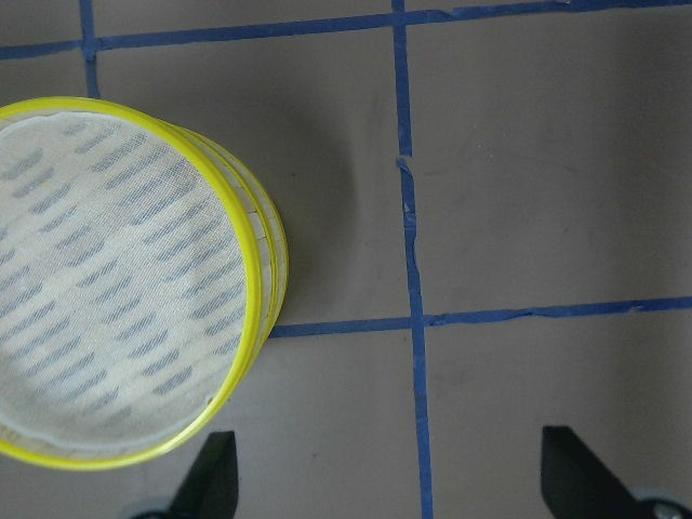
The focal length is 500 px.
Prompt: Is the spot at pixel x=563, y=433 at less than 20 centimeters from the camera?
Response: yes

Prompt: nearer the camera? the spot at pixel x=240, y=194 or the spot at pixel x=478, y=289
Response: spot at pixel x=240, y=194

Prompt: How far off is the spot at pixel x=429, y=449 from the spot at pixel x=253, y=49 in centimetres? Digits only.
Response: 35

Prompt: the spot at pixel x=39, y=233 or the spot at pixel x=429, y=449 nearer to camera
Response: spot at pixel x=39, y=233

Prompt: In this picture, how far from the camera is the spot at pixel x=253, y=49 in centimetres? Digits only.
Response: 39

